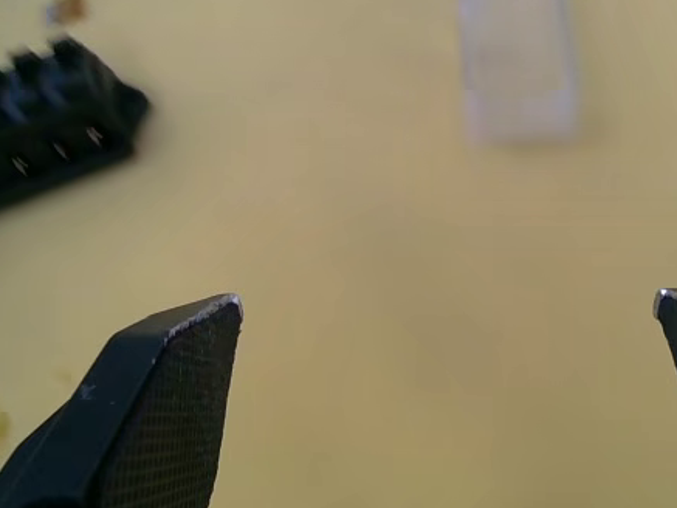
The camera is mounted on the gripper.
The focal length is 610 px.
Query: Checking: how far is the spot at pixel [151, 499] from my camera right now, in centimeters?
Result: Around 6.7 centimeters
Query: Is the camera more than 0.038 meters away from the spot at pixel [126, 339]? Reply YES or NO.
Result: YES
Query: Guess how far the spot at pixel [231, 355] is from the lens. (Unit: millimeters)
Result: Around 101 millimeters
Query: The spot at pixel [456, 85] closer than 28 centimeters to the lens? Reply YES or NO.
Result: YES
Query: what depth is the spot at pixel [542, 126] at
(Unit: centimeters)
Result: Around 19.1 centimeters
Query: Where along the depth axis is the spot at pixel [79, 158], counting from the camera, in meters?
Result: Around 0.231 meters
